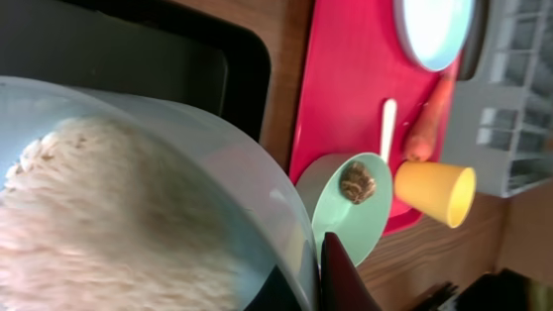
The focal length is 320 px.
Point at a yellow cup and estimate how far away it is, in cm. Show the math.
Pixel: (434, 186)
Edges: (430, 215), (437, 164)
Apparent size = √((437 − 430)² + (215 − 164)²) = 51 px
Physical size ≈ 6.3 cm
Distance from the camera = focal length × physical size ÷ apparent size = 320 × 6.3 ÷ 51 = 39.5 cm
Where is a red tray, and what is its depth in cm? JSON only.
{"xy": [360, 72], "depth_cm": 34.0}
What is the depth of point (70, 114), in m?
0.102
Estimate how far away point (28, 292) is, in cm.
10.4
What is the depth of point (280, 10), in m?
0.259
